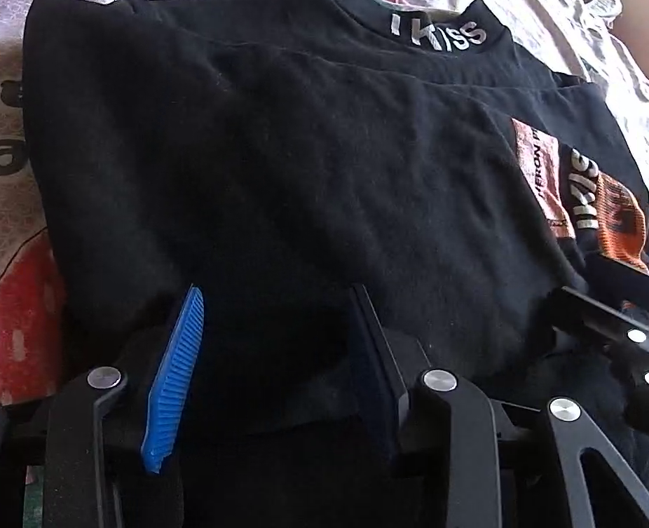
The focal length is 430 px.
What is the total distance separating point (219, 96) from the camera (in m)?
0.14

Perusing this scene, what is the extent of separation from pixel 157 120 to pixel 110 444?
0.10 metres

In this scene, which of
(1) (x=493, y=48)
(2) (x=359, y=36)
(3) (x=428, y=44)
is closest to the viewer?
(2) (x=359, y=36)

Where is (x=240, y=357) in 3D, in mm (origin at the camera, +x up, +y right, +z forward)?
(-27, -23, 120)

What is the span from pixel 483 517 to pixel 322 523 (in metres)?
0.08

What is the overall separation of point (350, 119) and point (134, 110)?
7.9 centimetres

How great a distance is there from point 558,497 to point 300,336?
3.37 inches

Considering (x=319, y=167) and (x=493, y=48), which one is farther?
(x=493, y=48)

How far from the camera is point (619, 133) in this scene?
0.942 feet

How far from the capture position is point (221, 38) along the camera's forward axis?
0.16 m

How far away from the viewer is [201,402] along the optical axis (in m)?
0.11

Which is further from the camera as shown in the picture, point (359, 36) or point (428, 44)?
point (428, 44)

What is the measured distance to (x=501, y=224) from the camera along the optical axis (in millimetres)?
176

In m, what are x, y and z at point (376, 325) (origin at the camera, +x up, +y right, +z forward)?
(-0.014, 0.012, 0.100)

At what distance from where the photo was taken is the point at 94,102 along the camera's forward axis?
11.9 cm

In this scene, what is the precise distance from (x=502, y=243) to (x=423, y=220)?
0.04 meters

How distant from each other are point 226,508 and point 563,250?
0.19 metres

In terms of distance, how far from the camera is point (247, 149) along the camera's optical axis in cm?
13.5

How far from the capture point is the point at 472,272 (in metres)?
0.15

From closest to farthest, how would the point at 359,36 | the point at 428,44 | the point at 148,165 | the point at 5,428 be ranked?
1. the point at 5,428
2. the point at 148,165
3. the point at 359,36
4. the point at 428,44

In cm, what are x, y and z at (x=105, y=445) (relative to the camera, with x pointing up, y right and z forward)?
(-3.3, -3.6, 6.4)

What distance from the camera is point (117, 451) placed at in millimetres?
64
